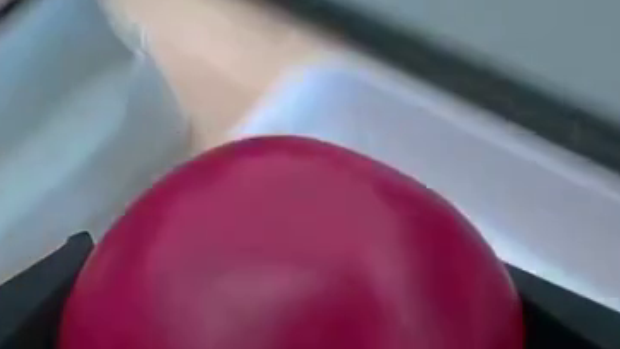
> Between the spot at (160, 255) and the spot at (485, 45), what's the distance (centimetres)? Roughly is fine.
150 centimetres
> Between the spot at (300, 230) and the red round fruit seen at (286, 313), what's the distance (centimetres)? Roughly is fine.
1 centimetre
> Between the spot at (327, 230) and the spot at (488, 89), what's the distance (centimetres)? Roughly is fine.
27 centimetres
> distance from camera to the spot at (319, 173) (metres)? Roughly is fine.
0.07 metres
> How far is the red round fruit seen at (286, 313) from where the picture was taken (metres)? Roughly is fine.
0.06 metres
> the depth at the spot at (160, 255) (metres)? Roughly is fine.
0.06 metres
